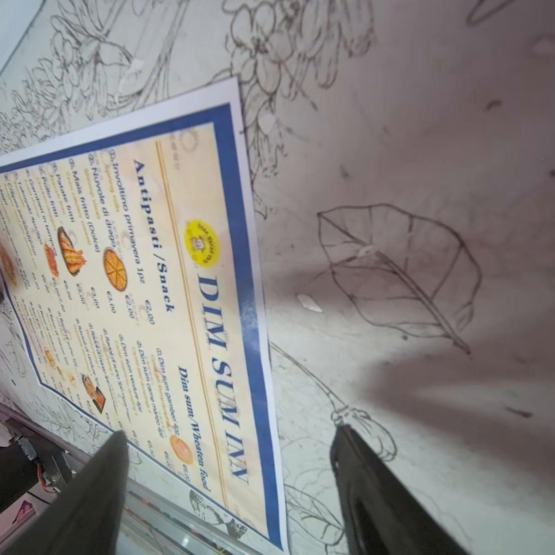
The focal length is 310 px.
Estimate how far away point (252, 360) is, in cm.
13.3
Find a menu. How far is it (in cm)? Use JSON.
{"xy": [114, 211], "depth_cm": 15.6}
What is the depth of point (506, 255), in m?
0.072
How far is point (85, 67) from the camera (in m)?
0.134
